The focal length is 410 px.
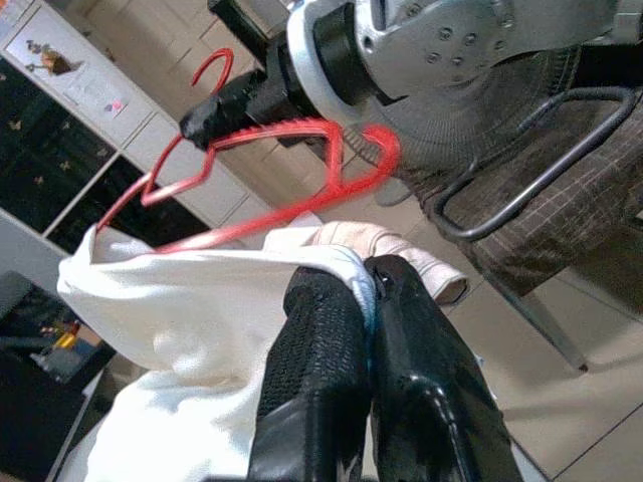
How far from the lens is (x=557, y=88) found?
93.4 cm

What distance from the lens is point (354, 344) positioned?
0.06 metres

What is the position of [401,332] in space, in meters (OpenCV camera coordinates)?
(0.012, 0.015, 0.065)

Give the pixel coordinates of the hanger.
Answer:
(253, 134)

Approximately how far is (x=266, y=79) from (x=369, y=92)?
0.06m

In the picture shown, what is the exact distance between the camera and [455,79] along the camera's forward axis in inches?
7.84

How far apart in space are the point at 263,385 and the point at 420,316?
0.03m

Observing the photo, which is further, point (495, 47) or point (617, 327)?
point (617, 327)

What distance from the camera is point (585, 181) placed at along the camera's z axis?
74.5 centimetres

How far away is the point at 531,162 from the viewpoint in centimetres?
88.1

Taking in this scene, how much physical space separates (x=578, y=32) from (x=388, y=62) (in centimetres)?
8.3

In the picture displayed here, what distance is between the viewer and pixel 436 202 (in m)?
1.00

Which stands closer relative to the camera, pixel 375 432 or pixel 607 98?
pixel 375 432

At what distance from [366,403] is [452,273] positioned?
29.7cm

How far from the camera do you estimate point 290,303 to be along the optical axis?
7.6 centimetres

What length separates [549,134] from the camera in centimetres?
90.6

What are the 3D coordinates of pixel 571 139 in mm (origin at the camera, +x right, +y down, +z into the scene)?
(519, -214, 843)

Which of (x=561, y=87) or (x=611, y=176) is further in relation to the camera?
(x=561, y=87)
